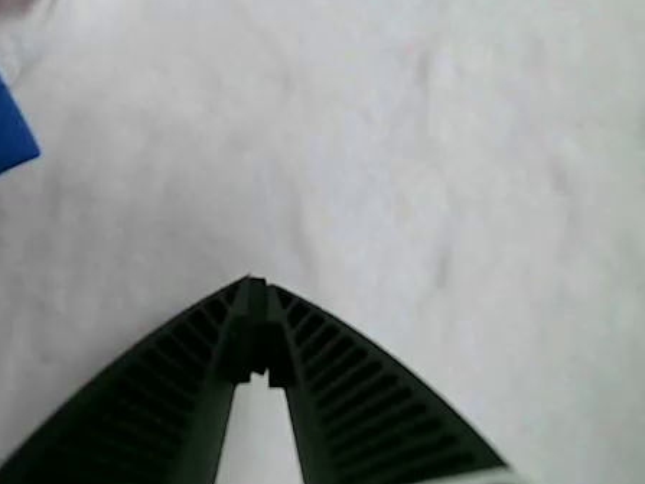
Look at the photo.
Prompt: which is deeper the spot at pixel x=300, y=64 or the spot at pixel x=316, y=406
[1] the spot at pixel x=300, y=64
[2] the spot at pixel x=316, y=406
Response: [1]

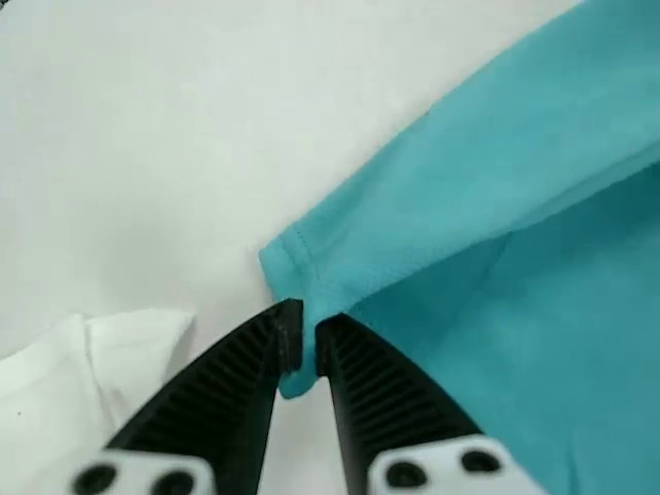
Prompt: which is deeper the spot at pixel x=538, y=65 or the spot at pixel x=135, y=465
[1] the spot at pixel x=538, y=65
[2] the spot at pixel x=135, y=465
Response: [1]

